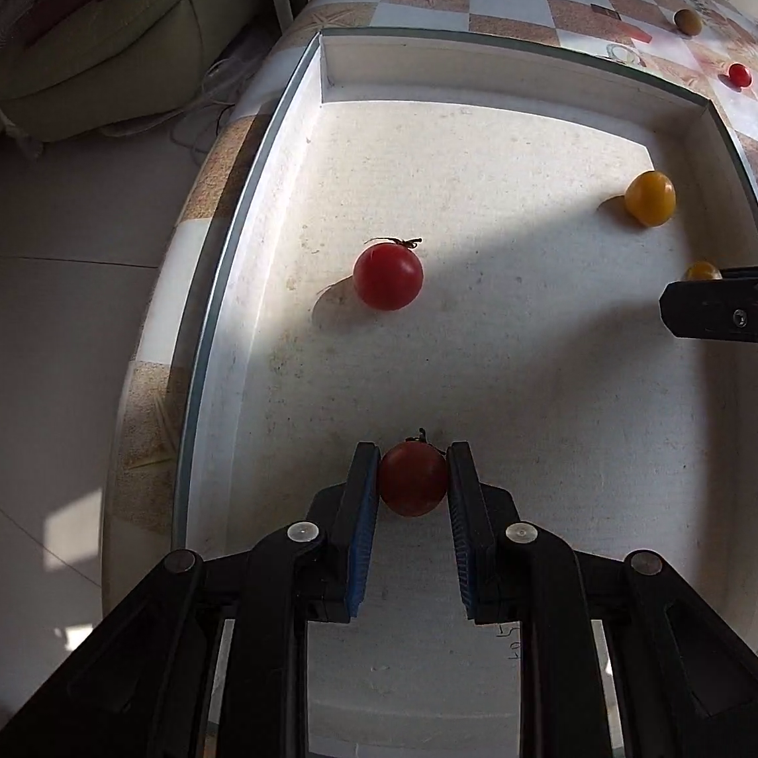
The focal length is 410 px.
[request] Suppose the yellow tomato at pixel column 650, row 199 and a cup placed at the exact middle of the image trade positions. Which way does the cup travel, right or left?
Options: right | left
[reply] right
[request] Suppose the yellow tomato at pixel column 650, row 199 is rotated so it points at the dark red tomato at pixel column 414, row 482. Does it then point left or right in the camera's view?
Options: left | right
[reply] left
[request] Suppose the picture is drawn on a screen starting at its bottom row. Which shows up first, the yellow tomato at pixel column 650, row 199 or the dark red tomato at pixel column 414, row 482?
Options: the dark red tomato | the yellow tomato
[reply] the dark red tomato
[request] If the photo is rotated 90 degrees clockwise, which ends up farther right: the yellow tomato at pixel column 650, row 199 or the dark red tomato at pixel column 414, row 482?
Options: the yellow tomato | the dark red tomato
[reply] the yellow tomato
